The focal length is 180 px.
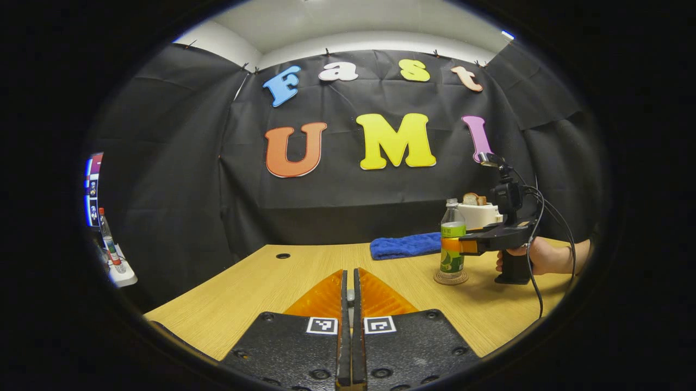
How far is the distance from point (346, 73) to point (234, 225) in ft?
3.360

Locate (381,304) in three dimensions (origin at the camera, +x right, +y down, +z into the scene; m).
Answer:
(0.021, 0.078, 0.089)

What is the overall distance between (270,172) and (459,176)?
31.63 inches

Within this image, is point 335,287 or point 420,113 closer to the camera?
point 335,287

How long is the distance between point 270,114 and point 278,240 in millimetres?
686

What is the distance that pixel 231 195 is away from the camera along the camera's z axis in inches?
26.09

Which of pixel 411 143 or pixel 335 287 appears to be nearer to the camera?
pixel 335 287

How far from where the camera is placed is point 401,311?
78 mm

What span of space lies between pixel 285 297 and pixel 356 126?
704 millimetres

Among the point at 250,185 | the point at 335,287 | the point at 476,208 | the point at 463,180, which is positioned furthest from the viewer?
the point at 250,185

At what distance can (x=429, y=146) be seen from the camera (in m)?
0.628

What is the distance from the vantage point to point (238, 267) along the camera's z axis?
40.0cm

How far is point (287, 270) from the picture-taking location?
0.420 metres

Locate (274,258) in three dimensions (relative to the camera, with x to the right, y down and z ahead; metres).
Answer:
(-0.245, 0.229, 0.503)

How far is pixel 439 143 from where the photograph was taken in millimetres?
623

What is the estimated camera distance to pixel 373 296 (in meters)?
0.101

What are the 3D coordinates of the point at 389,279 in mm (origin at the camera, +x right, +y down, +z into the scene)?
(97, 217, 351)

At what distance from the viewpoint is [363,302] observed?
0.308 ft

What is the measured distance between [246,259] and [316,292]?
50.2 centimetres

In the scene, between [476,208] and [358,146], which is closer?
[476,208]

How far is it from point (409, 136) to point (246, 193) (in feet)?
2.469

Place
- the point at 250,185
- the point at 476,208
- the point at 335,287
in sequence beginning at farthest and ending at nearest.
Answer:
the point at 250,185 > the point at 476,208 > the point at 335,287

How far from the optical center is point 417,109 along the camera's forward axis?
63.3 centimetres
